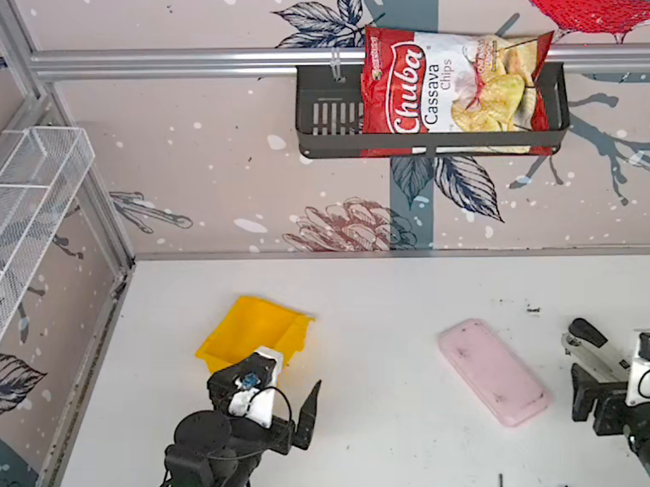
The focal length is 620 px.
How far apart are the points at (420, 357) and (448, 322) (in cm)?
8.9
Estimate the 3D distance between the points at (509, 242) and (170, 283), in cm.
69.1
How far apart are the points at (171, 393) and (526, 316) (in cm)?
64.1
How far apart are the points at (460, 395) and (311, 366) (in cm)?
25.9
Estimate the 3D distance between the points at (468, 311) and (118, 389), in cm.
62.3
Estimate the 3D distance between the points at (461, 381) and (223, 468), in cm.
49.6
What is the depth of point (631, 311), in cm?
115.3
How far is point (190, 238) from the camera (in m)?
1.249
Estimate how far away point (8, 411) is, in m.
0.919
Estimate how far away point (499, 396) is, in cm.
98.8
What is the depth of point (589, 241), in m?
1.264
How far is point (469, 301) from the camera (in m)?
1.149
